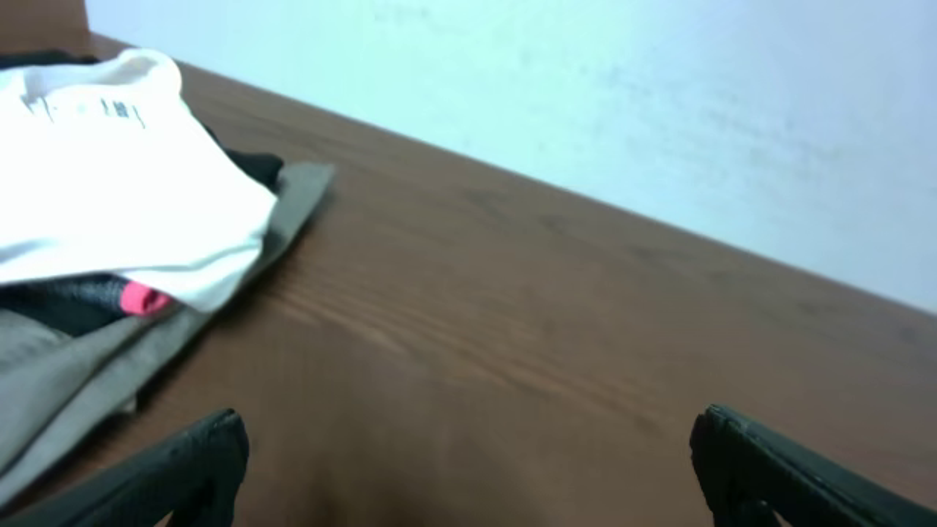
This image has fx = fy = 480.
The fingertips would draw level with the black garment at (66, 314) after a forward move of 0.104m.
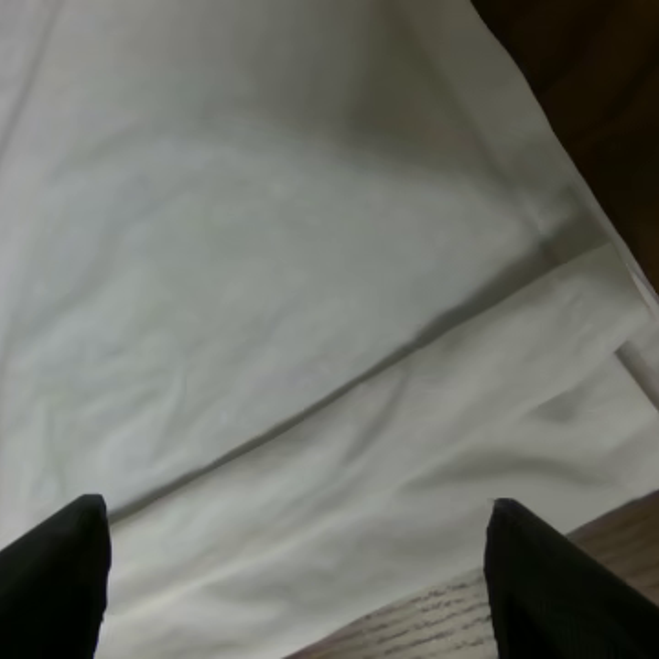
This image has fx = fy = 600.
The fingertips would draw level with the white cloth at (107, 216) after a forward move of 0.158m.
